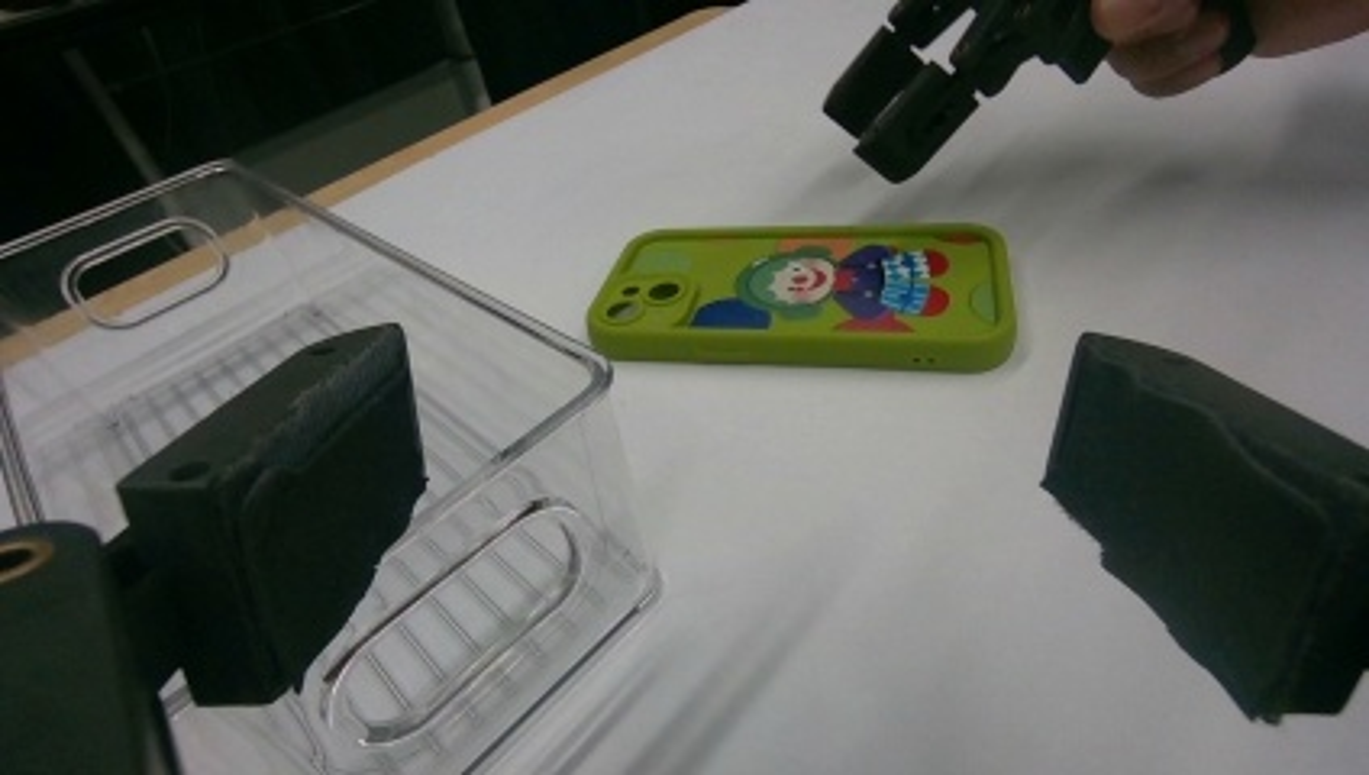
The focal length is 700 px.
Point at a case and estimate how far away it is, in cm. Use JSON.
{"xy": [234, 247], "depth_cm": 30.3}
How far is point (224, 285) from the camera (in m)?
0.307
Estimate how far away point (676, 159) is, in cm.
39.8
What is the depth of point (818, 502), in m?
0.201
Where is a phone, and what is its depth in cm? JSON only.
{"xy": [873, 298], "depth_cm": 25.4}
